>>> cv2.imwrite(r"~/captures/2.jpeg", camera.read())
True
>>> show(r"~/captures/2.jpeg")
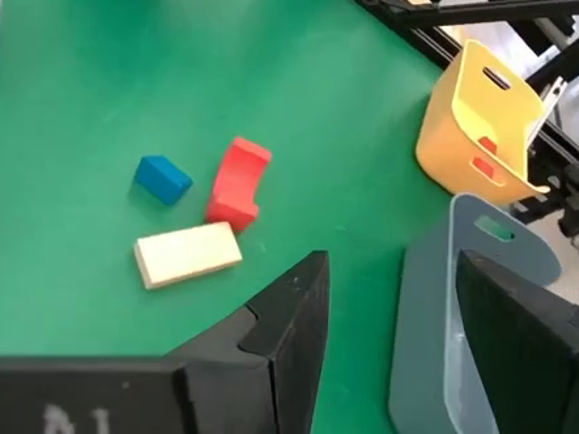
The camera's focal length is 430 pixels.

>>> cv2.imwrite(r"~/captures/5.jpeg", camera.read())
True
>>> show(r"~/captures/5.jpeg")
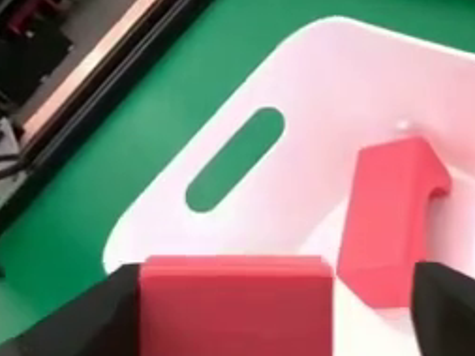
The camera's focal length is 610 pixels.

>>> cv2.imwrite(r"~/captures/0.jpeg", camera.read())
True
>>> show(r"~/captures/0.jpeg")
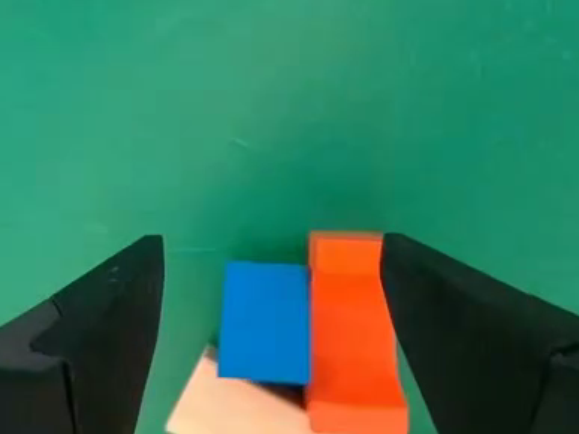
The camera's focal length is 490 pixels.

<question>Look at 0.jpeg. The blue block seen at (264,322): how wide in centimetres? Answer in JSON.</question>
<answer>{"result_cm": 2.9}</answer>
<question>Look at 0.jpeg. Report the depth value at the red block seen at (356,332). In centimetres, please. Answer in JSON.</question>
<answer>{"result_cm": 15.9}</answer>
